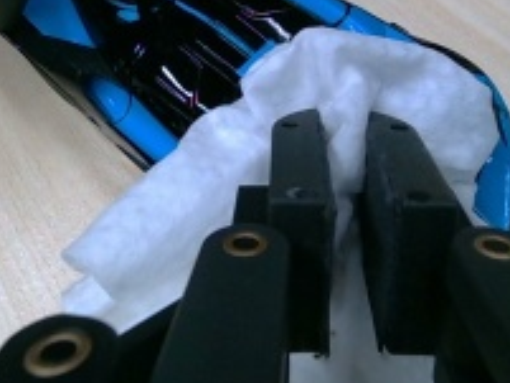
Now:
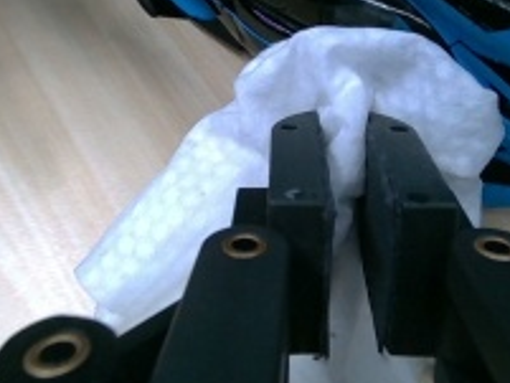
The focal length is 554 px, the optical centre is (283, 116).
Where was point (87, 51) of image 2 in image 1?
out of view
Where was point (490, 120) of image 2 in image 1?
moved
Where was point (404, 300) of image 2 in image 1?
on the gripper
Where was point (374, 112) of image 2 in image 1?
moved
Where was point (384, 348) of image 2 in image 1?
on the gripper
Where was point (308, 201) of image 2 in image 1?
on the gripper
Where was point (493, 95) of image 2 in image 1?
moved
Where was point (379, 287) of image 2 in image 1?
on the gripper
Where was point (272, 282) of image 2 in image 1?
on the gripper
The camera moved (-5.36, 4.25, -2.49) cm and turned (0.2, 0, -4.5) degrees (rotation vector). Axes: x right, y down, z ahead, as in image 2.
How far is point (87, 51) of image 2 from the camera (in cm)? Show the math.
In image 1: out of view, so can't triangulate
Depth ≈ 17.5 cm
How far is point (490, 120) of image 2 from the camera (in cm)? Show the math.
In image 1: it moved, so can't triangulate
Depth ≈ 9.5 cm
